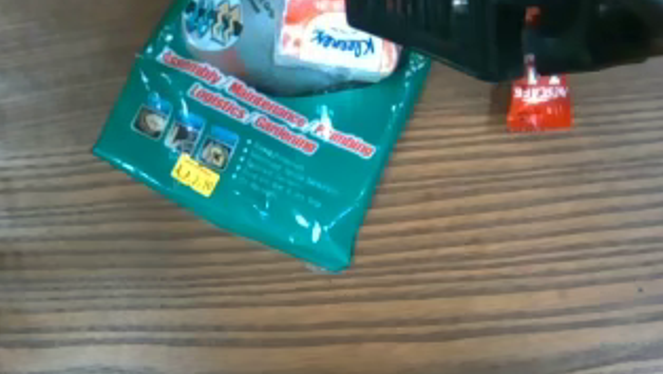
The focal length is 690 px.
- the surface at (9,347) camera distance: 34.3 centimetres
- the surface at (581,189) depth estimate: 37.5 centimetres
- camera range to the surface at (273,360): 35.8 centimetres
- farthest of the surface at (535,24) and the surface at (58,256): the surface at (58,256)
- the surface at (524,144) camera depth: 37.2 centimetres
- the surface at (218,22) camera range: 32.9 centimetres
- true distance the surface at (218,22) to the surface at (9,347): 20.0 centimetres
